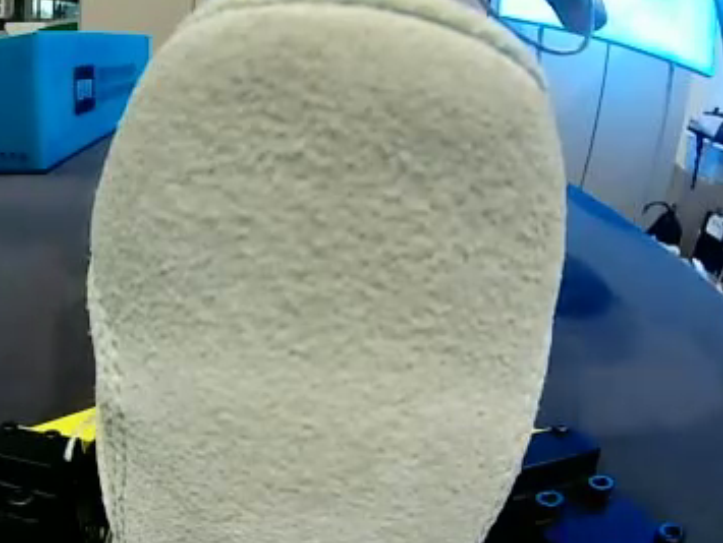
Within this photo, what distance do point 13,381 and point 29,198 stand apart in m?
0.225

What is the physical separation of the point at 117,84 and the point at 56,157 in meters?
0.190

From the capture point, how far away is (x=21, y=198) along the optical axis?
26.9 cm

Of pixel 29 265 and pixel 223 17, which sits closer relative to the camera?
pixel 223 17

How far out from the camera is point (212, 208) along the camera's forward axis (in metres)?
0.042

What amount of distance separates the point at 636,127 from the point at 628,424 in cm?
270.7

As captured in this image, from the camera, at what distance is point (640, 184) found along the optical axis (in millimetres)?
2305

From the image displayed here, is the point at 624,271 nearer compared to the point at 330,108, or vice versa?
the point at 330,108

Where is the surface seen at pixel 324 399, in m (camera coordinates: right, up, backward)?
(-0.004, -0.014, -0.046)

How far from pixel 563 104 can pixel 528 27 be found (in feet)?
1.937

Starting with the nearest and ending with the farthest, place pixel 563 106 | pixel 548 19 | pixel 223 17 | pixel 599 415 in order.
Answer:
pixel 223 17, pixel 599 415, pixel 548 19, pixel 563 106

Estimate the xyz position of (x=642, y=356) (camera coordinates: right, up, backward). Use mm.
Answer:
(164, -51, -207)

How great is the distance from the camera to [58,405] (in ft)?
0.400

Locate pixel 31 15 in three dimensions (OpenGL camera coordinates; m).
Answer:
(-4.436, 3.586, -3.854)

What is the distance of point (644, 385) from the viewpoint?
18.5 cm

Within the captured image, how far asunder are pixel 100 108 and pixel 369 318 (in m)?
0.542

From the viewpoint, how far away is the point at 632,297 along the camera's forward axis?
272 mm

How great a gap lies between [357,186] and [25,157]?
1.395ft

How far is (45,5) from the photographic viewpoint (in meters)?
3.975

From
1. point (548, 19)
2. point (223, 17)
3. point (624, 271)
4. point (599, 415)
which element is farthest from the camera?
point (548, 19)

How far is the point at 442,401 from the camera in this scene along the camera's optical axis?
0.161ft

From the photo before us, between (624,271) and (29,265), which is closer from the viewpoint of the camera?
(29,265)

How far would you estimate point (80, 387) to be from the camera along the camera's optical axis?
0.436 feet
